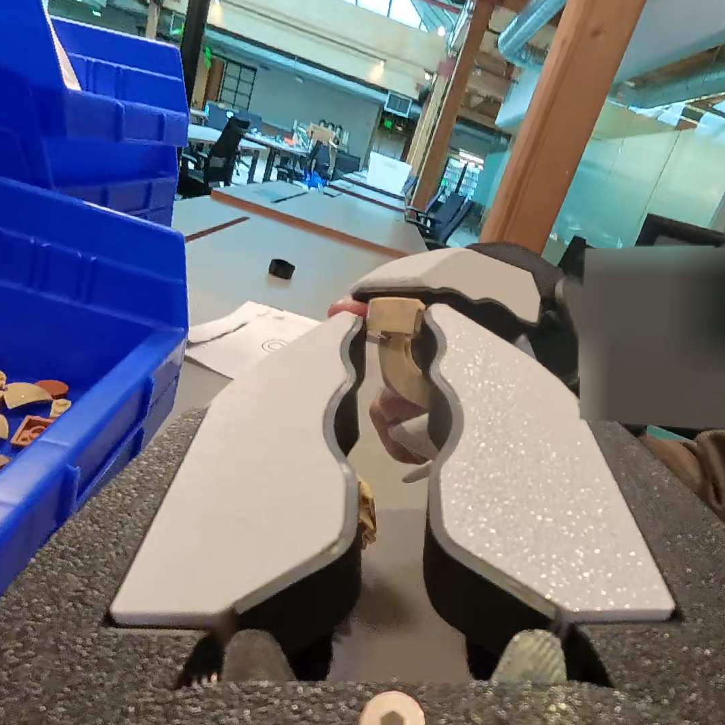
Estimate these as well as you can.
distance from camera to point column 222, row 173 (cm)? ~446.6 centimetres
distance from camera to point column 284, row 269 (cm)? ~109.5 centimetres
distance from camera to the blue bin located at column 50, row 480 (cm)? ~17.4 centimetres
distance from camera to the paper sheet located at column 254, row 339 (cm)? ~53.0 centimetres
distance from camera to point column 662, row 663 (cm)? ~5.7 centimetres
distance from camera to point column 34, row 31 (cm)? ~27.3 centimetres
